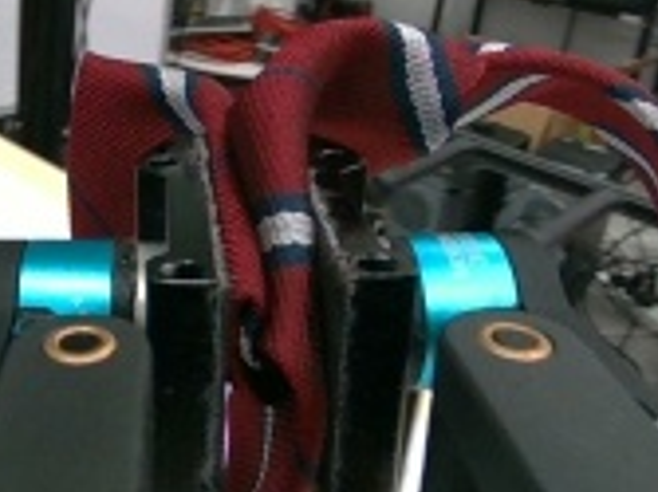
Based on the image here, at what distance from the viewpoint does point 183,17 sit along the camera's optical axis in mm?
3042

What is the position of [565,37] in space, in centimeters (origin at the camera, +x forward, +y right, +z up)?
(305.4, 77.9, 71.2)

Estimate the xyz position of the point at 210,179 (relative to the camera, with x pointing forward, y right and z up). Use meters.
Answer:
(0.098, -0.014, 0.008)

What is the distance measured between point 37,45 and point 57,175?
0.832 m

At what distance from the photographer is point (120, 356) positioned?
0.218 ft

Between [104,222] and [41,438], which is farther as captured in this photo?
[104,222]

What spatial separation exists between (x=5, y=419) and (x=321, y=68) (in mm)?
64

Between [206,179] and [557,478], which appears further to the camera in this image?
[206,179]

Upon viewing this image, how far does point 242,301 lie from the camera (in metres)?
0.091

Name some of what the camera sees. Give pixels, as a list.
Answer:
- red striped tie (246,238)

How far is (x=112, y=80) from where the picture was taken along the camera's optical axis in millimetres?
108

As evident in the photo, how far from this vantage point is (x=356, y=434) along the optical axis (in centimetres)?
9.1

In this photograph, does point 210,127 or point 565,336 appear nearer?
point 565,336

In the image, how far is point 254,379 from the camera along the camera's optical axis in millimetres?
95

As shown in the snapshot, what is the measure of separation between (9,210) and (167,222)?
1.780ft

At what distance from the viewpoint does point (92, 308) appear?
0.081 metres

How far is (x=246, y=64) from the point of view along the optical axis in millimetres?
2960

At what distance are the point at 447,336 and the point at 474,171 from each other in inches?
63.68
